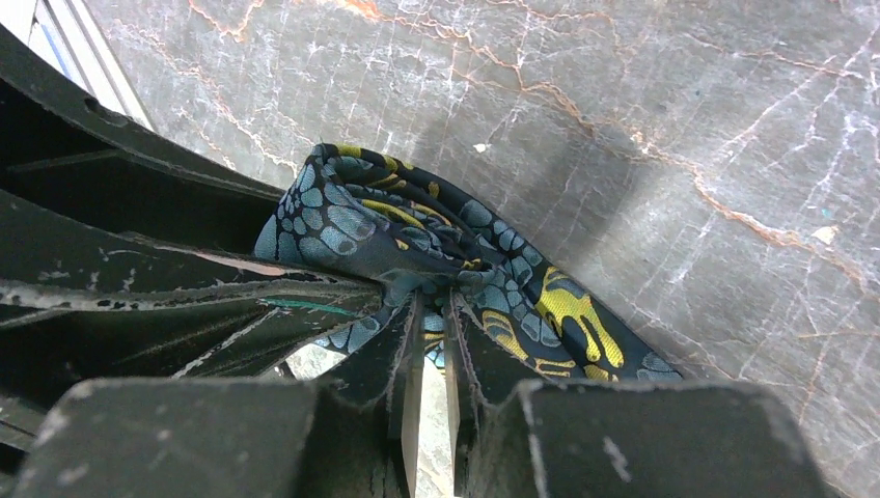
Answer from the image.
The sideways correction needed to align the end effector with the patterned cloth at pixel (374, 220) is 0.6 inches to the left.
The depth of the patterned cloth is 4.8 inches.
